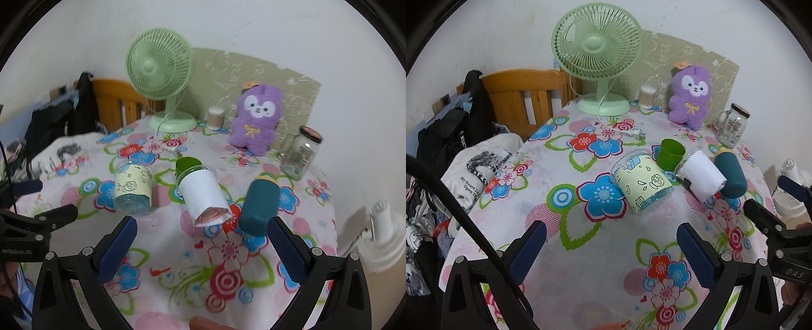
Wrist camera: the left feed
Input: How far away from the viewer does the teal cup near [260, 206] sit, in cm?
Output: 23.9 cm
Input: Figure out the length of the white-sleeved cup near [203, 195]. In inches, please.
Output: 4.3 in
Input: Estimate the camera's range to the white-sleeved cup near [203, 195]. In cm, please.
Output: 22.6 cm
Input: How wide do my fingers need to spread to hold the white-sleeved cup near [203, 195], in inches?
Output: 2.4 in
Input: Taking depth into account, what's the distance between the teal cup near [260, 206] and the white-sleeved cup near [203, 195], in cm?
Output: 9.6 cm
